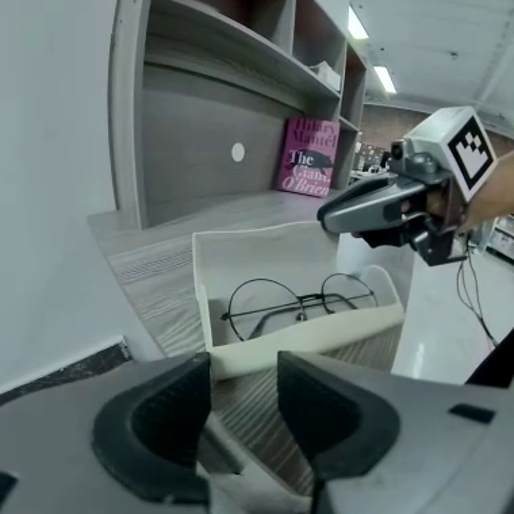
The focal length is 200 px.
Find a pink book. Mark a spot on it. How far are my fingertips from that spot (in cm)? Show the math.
Where the fingertips would meet: pixel (254, 341), depth ≈ 11.0 cm
Pink book: pixel (311, 139), depth ≈ 58.5 cm
Forward = object depth - fingertip depth = 58.5 - 11.0 = 47.5 cm
Right of the fingertips ≈ 21.9 cm
Down from the fingertips ≈ -40.0 cm
Total distance = √(forward² + right² + down²) = √(47.5² + 21.9² + (-40.0)²) = 65.8 cm
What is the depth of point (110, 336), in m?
0.445
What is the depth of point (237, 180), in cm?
55.9
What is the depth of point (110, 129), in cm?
29.7
